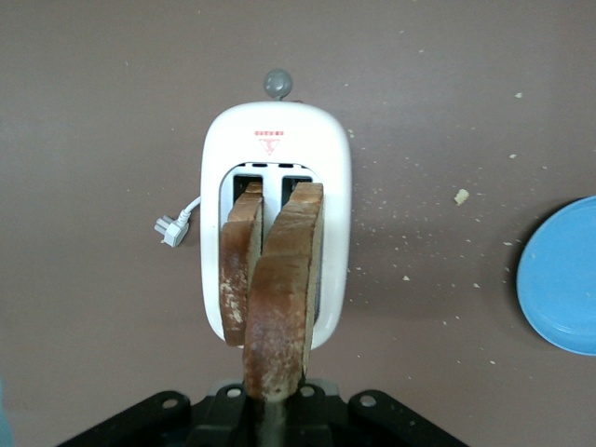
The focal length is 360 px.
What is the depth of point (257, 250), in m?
0.275
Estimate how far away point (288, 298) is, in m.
0.110
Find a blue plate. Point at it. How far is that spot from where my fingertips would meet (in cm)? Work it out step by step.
Where the fingertips would meet: pixel (278, 364), depth: about 16.4 cm
Blue plate: pixel (557, 264), depth: about 43.7 cm
Forward = object depth - fingertip depth = 43.7 - 16.4 = 27.3 cm
Right of the fingertips: about 32.4 cm
Down from the fingertips: about -1.7 cm
Straight-line distance = sqrt(forward^2 + right^2 + down^2) = sqrt(27.3^2 + 32.4^2 + (-1.7)^2) = 42.4 cm
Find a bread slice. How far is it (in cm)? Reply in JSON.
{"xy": [240, 237], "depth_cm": 24.3}
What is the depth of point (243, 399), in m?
0.113
